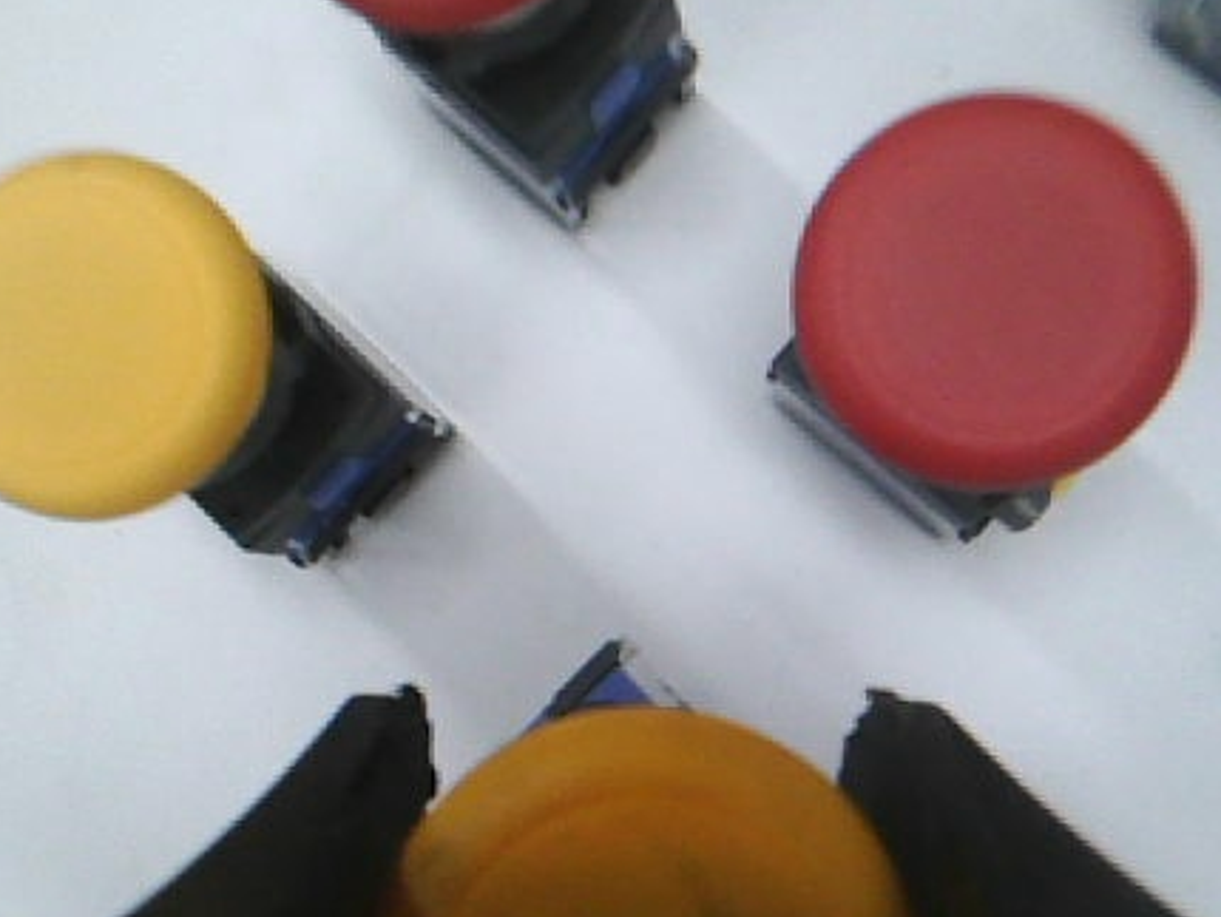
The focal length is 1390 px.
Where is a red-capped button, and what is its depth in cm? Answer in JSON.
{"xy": [998, 265], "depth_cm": 14.6}
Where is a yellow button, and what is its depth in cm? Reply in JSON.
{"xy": [89, 302], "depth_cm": 14.1}
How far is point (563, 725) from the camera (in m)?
0.106
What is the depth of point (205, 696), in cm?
22.5
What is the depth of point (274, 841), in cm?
9.2
